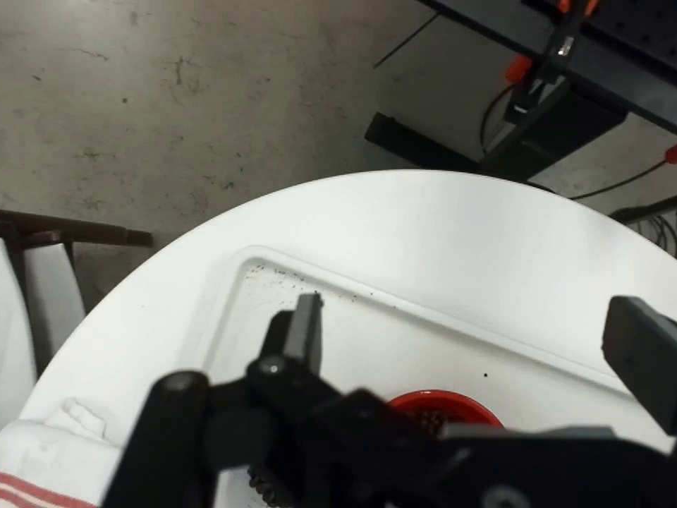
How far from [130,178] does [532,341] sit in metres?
1.209

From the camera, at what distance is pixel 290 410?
10.3cm

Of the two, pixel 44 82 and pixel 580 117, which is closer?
pixel 580 117

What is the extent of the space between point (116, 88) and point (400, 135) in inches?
30.72

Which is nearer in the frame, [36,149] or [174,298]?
[174,298]

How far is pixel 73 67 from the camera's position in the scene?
1.445m

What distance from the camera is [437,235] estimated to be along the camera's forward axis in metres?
0.553

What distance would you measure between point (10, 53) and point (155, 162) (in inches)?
19.60

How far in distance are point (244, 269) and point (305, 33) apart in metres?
1.071

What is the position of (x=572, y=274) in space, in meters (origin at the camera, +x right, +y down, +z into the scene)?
(0.252, 0.022, 0.544)

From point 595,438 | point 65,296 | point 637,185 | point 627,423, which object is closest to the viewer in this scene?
point 595,438

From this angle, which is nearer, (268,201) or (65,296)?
(268,201)

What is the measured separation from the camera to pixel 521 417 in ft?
1.737

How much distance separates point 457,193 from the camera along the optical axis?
55.6cm

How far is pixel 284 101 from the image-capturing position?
1.413 meters

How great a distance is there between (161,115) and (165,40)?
205mm

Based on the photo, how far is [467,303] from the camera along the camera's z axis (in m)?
0.546

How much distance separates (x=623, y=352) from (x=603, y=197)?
1.426 metres

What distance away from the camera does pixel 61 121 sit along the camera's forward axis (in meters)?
1.443

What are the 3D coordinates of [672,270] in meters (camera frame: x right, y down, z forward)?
(0.360, 0.018, 0.540)

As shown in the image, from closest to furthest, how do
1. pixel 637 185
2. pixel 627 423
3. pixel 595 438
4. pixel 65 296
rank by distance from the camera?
1. pixel 595 438
2. pixel 627 423
3. pixel 65 296
4. pixel 637 185

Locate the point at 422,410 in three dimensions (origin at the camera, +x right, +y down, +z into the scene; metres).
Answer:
(0.083, 0.156, 0.510)

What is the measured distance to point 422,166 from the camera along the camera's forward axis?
136.4 centimetres
